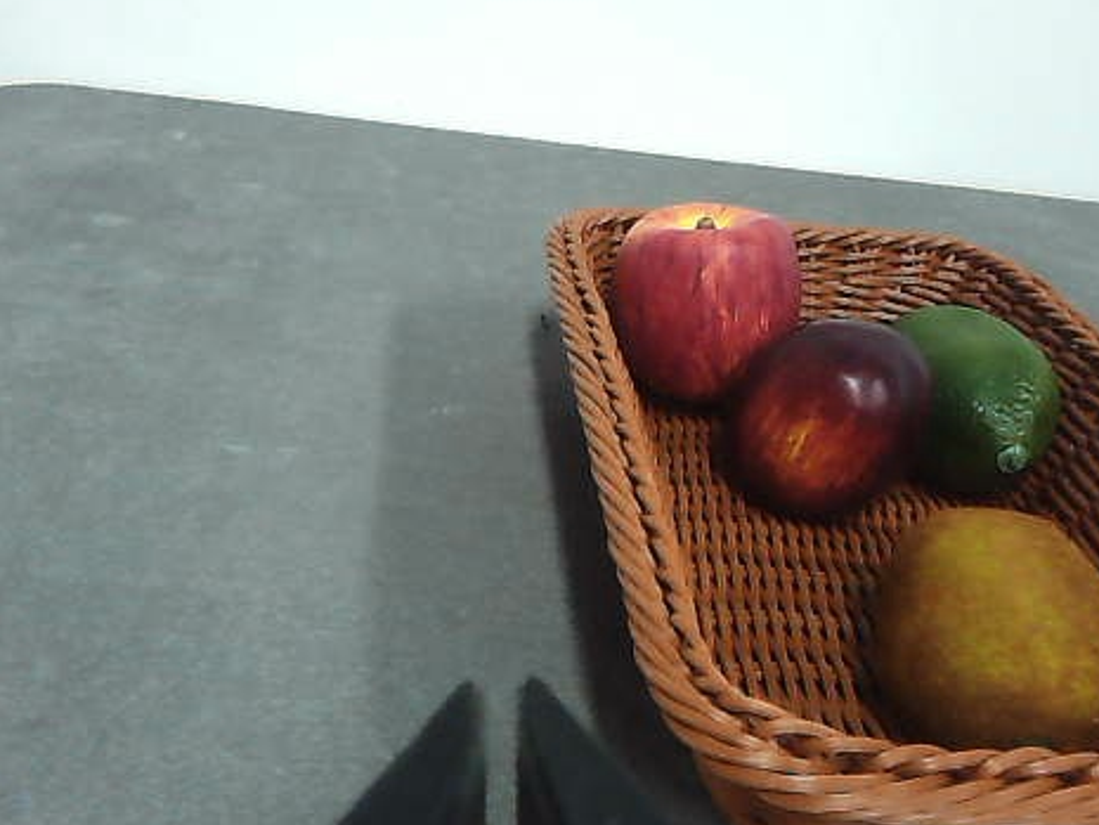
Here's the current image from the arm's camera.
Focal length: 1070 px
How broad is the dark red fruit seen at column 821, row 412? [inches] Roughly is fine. Probably around 2 in.
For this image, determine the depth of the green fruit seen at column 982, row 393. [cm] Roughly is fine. Somewhere near 35 cm.
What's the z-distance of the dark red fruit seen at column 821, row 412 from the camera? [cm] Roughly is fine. Roughly 33 cm from the viewpoint.
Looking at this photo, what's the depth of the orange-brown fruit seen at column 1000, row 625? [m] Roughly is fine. About 0.25 m.
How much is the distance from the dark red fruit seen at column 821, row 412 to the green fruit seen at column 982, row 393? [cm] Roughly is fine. ~7 cm
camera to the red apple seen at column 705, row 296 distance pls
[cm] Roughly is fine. That's 37 cm.
